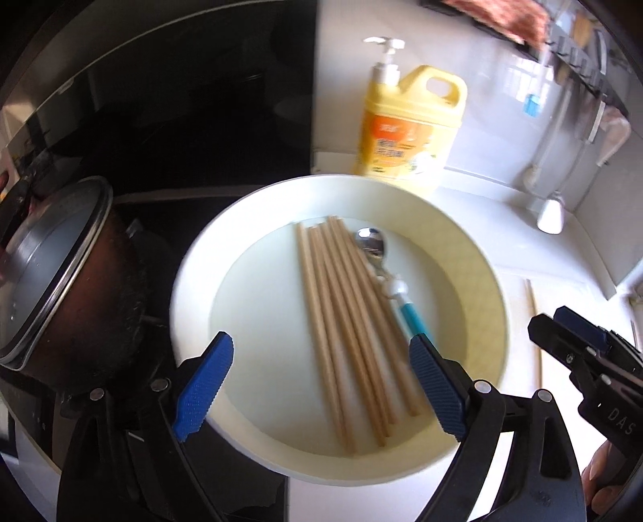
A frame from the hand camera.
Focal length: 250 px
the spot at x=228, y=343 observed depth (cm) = 10.3
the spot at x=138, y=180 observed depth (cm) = 34.1
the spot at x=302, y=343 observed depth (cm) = 21.0
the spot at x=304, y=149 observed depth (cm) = 31.7
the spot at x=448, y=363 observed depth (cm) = 8.2
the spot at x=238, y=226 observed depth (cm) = 24.3
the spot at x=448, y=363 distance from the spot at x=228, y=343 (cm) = 9.5
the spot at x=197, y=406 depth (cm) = 6.9
